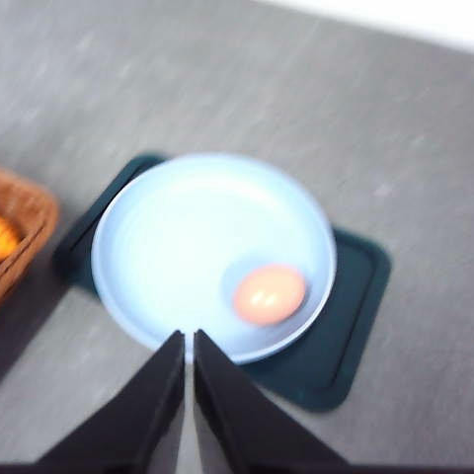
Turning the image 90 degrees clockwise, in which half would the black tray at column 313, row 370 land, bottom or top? bottom
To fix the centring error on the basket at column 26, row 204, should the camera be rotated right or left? left
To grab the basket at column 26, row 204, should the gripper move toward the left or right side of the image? left
